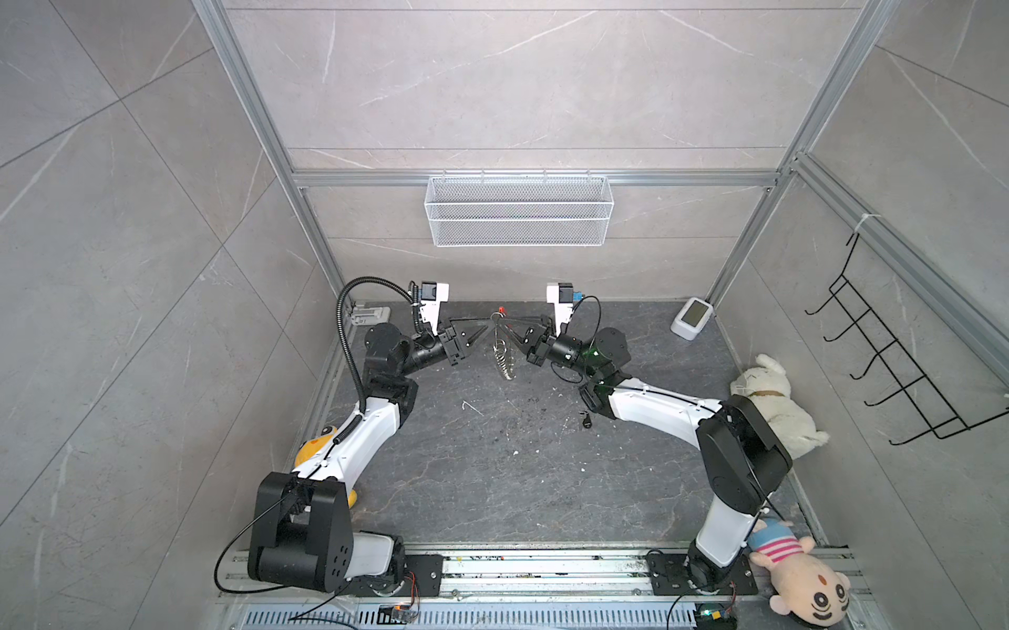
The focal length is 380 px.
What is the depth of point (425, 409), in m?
0.989
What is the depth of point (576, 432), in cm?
94.7
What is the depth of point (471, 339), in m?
0.717
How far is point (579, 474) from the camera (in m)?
0.881
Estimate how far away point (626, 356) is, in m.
0.632
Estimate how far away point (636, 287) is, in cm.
125.1
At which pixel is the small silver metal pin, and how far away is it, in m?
(464, 402), 1.002 m
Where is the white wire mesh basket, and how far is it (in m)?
(457, 215), 0.963 m
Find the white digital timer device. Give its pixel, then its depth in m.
(688, 323), 1.130 m
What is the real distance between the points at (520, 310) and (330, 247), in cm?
59.0
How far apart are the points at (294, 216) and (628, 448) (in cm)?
102.6
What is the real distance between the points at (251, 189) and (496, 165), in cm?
54.1
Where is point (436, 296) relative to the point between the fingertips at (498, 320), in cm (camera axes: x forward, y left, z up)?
-4.2, 10.4, 4.0
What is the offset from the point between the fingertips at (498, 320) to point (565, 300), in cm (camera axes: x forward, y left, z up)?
-3.1, -11.8, 3.4
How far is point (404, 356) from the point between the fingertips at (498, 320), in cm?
17.6
